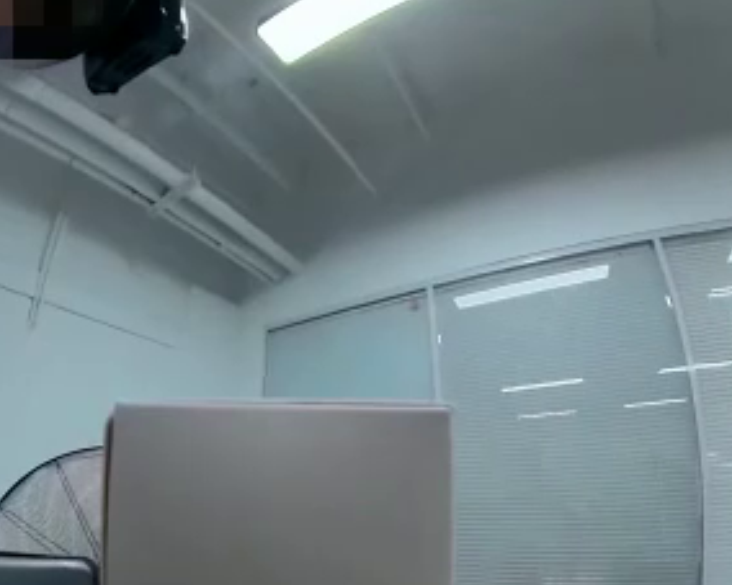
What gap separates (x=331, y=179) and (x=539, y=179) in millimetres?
1345

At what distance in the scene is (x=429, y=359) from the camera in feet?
6.39

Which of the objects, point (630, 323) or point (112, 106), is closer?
point (630, 323)

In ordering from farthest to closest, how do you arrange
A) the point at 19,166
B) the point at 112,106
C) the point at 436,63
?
the point at 436,63 → the point at 112,106 → the point at 19,166

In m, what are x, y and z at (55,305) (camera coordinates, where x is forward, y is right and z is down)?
(1.520, -1.467, -0.016)

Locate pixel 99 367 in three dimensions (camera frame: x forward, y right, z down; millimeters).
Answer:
(1613, -1309, 316)

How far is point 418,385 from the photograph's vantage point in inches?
75.23

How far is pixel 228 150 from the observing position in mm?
2643

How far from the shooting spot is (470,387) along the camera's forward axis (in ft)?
5.88

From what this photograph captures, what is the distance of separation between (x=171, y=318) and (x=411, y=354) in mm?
1403

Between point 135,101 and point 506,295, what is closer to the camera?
point 506,295

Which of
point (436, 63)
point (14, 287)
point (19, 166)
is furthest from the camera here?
point (436, 63)

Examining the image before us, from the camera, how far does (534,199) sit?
2.06m

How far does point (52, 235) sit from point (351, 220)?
1726 millimetres

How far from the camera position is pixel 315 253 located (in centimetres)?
256.3

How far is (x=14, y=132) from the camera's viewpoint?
1253 mm

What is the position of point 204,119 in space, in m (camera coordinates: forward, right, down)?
(2.407, -0.985, -1.171)

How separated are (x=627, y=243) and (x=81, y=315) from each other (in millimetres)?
2612

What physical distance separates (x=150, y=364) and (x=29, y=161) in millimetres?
1323

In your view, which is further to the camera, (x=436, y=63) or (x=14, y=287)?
(x=436, y=63)

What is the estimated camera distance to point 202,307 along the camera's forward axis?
7.845ft

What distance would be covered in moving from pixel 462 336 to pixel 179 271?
1732 mm

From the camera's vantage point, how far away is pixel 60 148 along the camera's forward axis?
1.43 meters
